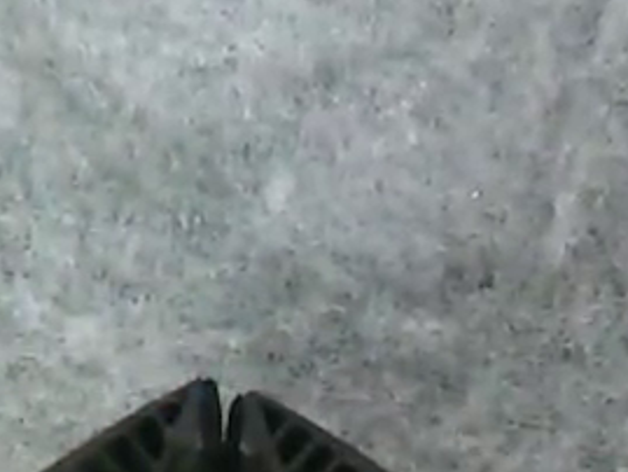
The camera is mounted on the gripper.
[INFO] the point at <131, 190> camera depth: 15.4 centimeters
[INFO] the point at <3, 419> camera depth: 15.1 centimeters
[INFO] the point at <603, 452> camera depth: 16.5 centimeters
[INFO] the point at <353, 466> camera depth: 11.4 centimeters
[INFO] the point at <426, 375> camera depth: 16.1 centimeters
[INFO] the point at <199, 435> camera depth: 12.1 centimeters
